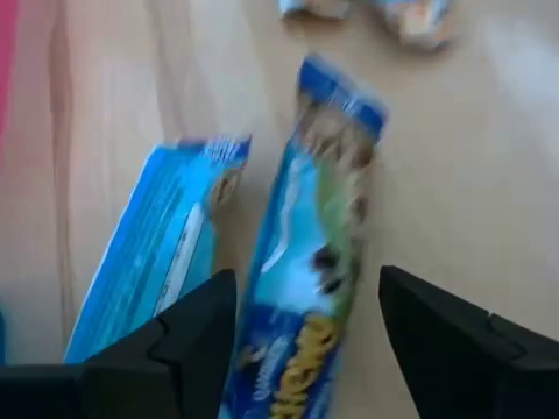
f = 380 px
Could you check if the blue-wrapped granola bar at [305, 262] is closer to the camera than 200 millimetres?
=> yes
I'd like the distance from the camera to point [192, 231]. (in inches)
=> 4.0 inches
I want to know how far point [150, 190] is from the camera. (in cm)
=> 10.9 centimetres
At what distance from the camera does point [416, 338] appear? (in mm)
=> 85 millimetres
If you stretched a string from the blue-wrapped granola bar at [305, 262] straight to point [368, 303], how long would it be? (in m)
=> 0.035 metres
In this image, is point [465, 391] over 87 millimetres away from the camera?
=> no
